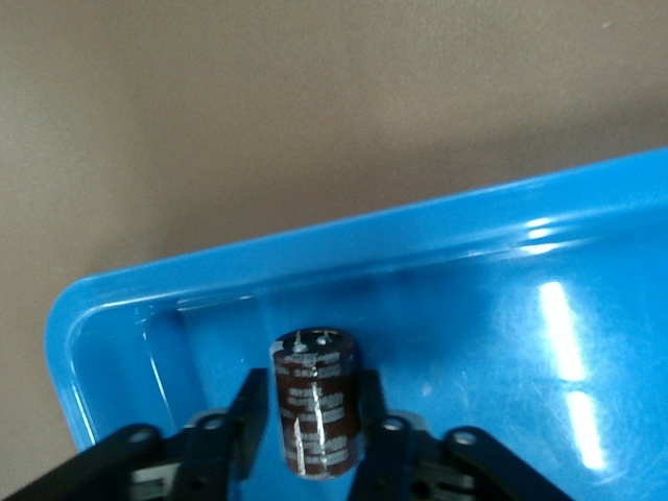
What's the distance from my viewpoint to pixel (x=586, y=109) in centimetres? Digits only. 12.4
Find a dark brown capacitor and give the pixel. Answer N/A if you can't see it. (x=317, y=406)
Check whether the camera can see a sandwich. nope
